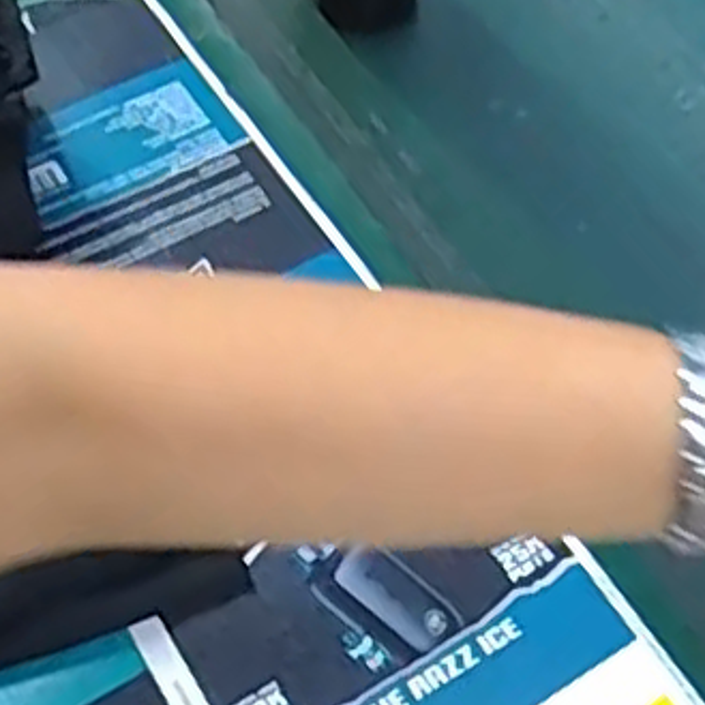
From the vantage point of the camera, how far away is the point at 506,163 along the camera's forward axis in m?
0.56

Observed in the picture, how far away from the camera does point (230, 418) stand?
0.977ft

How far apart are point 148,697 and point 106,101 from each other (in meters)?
0.28

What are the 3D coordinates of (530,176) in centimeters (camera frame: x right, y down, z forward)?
(8.3, -8.2, 56.0)

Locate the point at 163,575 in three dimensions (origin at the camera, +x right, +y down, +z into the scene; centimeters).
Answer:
(-6.7, 7.9, 43.5)

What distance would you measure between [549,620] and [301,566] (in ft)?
0.30

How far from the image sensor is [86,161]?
0.55 m

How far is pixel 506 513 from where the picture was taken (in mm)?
327

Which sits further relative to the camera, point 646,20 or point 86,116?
point 646,20

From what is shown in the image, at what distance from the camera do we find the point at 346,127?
0.57m

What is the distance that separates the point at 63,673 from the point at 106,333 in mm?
184

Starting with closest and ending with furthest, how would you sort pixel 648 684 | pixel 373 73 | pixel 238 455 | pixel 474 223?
pixel 238 455 → pixel 648 684 → pixel 474 223 → pixel 373 73

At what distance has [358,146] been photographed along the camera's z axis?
566 millimetres

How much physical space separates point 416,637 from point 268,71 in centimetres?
28.9

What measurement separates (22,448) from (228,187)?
0.890 feet

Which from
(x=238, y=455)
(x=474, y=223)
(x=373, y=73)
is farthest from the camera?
(x=373, y=73)

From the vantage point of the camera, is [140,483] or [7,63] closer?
[140,483]

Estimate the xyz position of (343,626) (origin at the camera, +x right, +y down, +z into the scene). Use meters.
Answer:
(-0.003, 0.097, 0.435)

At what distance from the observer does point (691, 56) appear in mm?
611

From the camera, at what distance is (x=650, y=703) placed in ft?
1.38

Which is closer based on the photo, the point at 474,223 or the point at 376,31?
the point at 474,223

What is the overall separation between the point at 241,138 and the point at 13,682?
26.1cm

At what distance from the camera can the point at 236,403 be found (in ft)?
0.97
